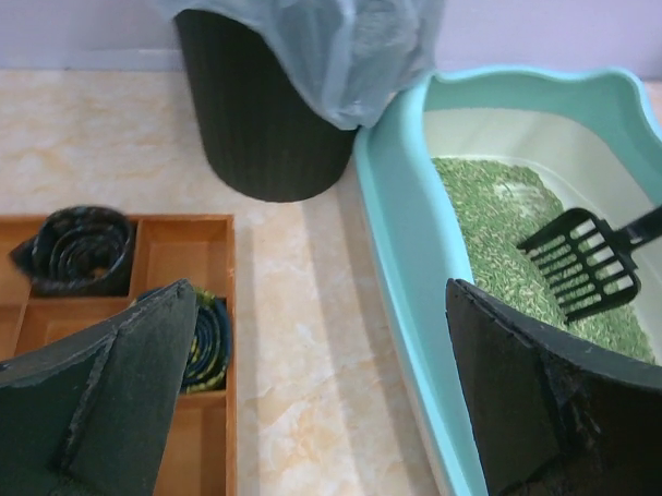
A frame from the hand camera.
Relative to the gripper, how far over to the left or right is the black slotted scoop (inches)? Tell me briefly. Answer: 10.4 inches to the right, roughly.
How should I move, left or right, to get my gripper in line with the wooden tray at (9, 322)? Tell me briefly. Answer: My answer: left.
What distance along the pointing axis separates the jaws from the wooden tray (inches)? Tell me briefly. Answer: Approx. 3.8 inches.
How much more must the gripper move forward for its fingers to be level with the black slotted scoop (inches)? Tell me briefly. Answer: 7.0 inches in the pointing direction.
